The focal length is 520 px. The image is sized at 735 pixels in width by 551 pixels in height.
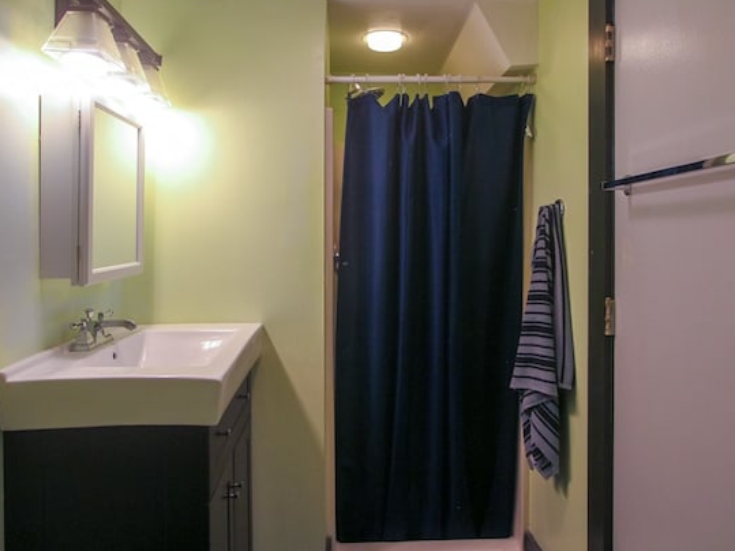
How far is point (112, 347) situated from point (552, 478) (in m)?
1.61

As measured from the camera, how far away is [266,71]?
81.9 inches

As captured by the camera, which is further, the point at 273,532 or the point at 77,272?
the point at 273,532

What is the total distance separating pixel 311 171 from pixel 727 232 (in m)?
1.46

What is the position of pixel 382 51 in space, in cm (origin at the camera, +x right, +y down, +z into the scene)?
(7, -107, 251)

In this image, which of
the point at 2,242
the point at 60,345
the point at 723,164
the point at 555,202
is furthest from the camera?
the point at 555,202

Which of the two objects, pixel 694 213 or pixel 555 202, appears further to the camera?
pixel 555 202

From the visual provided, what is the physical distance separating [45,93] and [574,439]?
1.93m

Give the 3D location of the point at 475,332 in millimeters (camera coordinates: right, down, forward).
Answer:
(457, 240, 2205)

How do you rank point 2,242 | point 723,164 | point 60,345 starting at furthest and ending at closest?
point 60,345 > point 2,242 > point 723,164

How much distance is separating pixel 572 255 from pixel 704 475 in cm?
85

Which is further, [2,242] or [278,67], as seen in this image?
[278,67]

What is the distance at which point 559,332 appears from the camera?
1820 millimetres

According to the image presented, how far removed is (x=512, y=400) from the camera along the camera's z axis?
2202 mm

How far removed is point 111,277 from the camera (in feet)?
5.51

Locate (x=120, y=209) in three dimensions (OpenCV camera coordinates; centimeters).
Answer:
(-82, -22, 178)

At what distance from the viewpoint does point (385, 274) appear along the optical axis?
2.20 metres

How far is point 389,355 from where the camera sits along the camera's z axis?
2.22m

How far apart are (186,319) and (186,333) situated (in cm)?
16

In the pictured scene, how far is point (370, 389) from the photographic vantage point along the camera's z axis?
7.28 feet

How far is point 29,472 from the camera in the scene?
1279mm

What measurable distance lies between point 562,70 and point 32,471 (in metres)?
2.00

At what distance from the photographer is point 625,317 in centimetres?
143
